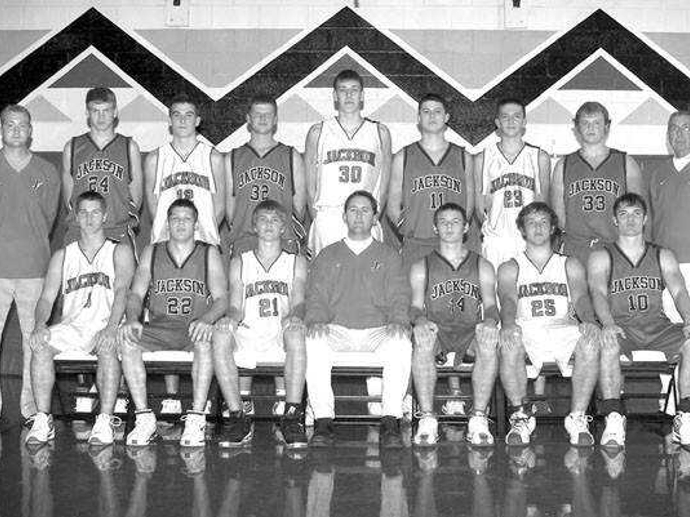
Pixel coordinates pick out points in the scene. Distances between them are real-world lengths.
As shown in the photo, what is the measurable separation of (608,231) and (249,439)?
7.11 ft

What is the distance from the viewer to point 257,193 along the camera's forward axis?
5095 millimetres

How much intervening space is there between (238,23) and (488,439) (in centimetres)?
355

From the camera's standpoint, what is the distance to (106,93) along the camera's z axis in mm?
5052

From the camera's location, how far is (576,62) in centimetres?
629

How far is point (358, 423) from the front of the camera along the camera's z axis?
4.59 m

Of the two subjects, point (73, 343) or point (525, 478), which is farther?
point (73, 343)

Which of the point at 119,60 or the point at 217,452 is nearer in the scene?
the point at 217,452

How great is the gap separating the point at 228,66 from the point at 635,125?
9.03 ft

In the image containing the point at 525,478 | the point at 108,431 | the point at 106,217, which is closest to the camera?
the point at 525,478

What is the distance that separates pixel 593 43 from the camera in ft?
20.7

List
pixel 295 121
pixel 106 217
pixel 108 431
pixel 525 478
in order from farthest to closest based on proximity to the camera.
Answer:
pixel 295 121, pixel 106 217, pixel 108 431, pixel 525 478

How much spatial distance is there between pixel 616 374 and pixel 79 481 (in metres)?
2.32

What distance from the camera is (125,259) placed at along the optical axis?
4.59 meters

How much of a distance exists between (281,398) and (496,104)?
2.78 meters

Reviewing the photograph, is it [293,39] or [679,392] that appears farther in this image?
[293,39]

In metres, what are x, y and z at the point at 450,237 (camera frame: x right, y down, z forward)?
(0.51, -0.10, 4.53)

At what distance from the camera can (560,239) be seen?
5.15m

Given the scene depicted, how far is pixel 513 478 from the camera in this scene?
3428 mm

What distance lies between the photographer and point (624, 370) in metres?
4.34

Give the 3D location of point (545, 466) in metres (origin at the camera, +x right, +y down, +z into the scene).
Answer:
(0.77, 0.80, 3.62)

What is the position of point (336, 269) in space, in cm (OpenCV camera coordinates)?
(-4, 5, 452)

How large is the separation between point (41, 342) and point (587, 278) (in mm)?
2589
